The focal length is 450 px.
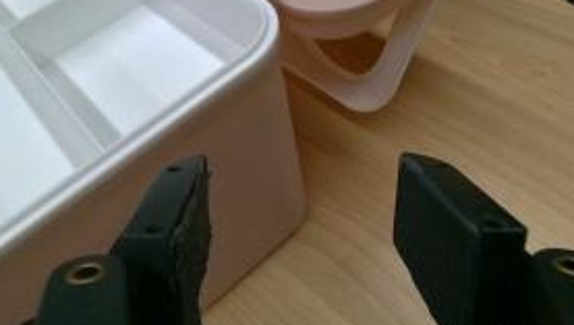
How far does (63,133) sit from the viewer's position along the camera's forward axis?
176 mm

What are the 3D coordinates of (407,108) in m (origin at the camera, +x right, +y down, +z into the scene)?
(0.077, -0.035, 0.292)

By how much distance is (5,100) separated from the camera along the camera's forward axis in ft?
0.650

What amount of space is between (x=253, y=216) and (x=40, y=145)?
9.5 cm

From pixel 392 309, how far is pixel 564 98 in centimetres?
17.1

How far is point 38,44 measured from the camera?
0.657 ft

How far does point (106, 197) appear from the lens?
0.449 feet

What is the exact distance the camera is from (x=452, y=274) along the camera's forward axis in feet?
0.253

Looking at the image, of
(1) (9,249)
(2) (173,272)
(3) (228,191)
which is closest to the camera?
(2) (173,272)

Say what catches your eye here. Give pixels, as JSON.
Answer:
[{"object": "white carry handle", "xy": [378, 65]}]

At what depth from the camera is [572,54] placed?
29.8 cm

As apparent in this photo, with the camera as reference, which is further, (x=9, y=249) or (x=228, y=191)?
(x=228, y=191)

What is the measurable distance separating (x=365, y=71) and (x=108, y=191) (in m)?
0.225

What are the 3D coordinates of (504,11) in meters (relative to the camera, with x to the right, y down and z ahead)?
(0.158, -0.110, 0.332)

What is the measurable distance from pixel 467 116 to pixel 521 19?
0.101 meters

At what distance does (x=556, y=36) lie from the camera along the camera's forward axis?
31.0 centimetres

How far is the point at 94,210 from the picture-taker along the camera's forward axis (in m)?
0.136

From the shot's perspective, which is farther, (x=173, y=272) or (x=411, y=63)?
(x=411, y=63)
